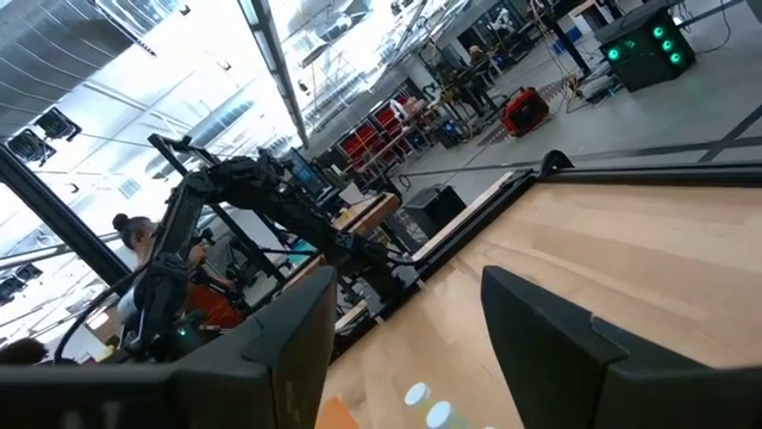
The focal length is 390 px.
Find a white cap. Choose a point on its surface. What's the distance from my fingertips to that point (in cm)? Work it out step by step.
Where the fingertips would meet: at (417, 278), depth ≈ 10.9 cm
White cap: at (419, 392), depth ≈ 37.8 cm
Ahead = object depth − fingertip depth = 37.8 − 10.9 = 26.9 cm
Right of the fingertips ≈ 2.9 cm
Down from the fingertips ≈ 15.9 cm
Distance = √(ahead² + right² + down²) = √(26.9² + 2.9² + 15.9²) = 31.4 cm
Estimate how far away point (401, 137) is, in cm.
537.4
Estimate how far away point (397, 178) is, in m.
5.42
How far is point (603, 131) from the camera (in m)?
3.04
